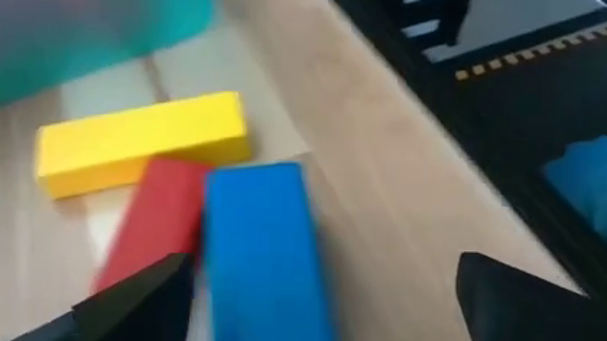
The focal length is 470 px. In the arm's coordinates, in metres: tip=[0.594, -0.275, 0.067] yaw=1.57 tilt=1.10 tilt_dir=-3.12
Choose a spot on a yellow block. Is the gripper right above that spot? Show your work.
Yellow block: pixel (145, 143)
Where the gripper would land: (328, 300)
Gap right in the image ≈ -0.062 m
Gap up in the image ≈ 0.068 m
Image right, in the arm's axes = (cos(yaw), sin(yaw)) = (cos(1.57), sin(1.57)) = (0.001, 1.000)
Image up, in the arm's axes = (-sin(yaw), cos(yaw)) = (-1.000, 0.001)
Move = gap right × image right + gap up × image up = -0.062 × (0.001, 1.000) + 0.068 × (-1.000, 0.001) = (-0.068, -0.062) m
Target = tip + move = (0.594, -0.275) + (-0.068, -0.062) = (0.526, -0.337) m
Length of the move = √((-0.068)² + (-0.062)²) = 0.092 m
Lined up (within 0.02 m)? 0.092 ≥ 0.02, so no
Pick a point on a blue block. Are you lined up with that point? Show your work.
Blue block: pixel (269, 276)
Where the gripper would land: (328, 300)
Gap right in the image ≈ -0.015 m
Gap up in the image ≈ 0.007 m
Image right, in the arm's axes = (cos(yaw), sin(yaw)) = (cos(1.57), sin(1.57)) = (0.001, 1.000)
Image up, in the arm's axes = (-sin(yaw), cos(yaw)) = (-1.000, 0.001)
Move = gap right × image right + gap up × image up = -0.015 × (0.001, 1.000) + 0.007 × (-1.000, 0.001) = (-0.007, -0.015) m
Target = tip + move = (0.594, -0.275) + (-0.007, -0.015) = (0.587, -0.290) m
Length of the move = √((-0.007)² + (-0.015)²) = 0.017 m
Lined up (within 0.02 m)? 0.017 < 0.02, so yes
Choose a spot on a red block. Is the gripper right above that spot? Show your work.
Red block: pixel (151, 224)
Where the gripper would land: (328, 300)
Gap right in the image ≈ -0.055 m
Gap up in the image ≈ 0.034 m
Image right, in the arm's axes = (cos(yaw), sin(yaw)) = (cos(1.57), sin(1.57)) = (0.001, 1.000)
Image up, in the arm's axes = (-sin(yaw), cos(yaw)) = (-1.000, 0.001)
Move = gap right × image right + gap up × image up = -0.055 × (0.001, 1.000) + 0.034 × (-1.000, 0.001) = (-0.034, -0.055) m
Target = tip + move = (0.594, -0.275) + (-0.034, -0.055) = (0.560, -0.330) m
Length of the move = √((-0.034)² + (-0.055)²) = 0.065 m
Lined up (within 0.02 m)? 0.065 ≥ 0.02, so no
